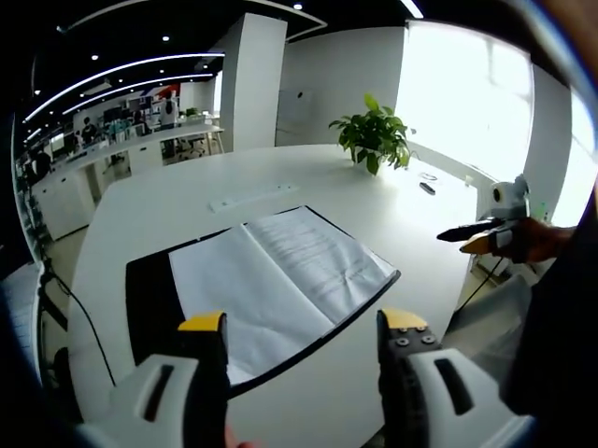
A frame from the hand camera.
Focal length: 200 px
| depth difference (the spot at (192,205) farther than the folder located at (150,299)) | 26.2 cm |
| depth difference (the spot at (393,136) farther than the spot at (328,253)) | 35.5 cm |
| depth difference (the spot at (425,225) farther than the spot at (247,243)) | 15.9 cm |
